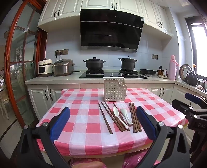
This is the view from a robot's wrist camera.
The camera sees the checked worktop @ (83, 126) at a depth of 29.0 cm.
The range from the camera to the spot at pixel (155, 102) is 47.0 cm.
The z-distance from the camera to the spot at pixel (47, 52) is 111.7 cm.
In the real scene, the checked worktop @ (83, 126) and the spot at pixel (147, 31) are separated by 165.0 cm, point to point.
